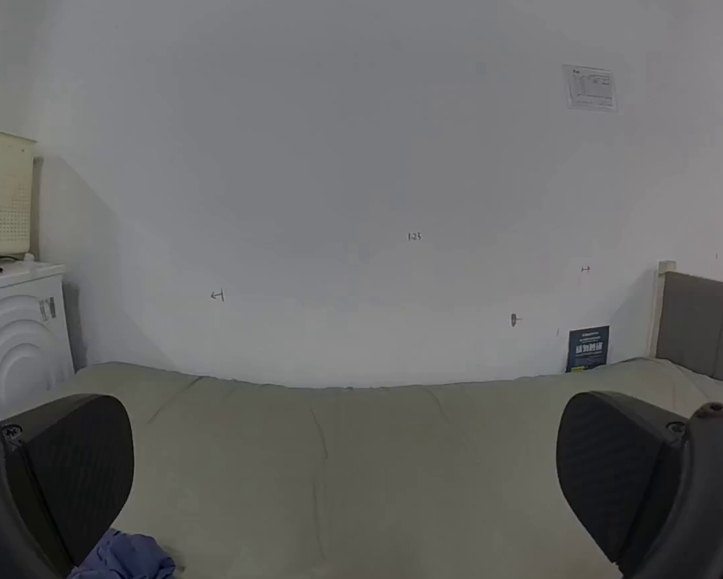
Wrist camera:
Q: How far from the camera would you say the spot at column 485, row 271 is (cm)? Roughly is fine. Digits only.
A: 118
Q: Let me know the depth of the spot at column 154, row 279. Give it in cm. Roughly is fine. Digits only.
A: 121
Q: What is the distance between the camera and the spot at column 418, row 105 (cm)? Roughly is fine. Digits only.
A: 108
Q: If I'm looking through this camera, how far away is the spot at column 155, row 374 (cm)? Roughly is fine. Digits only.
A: 114
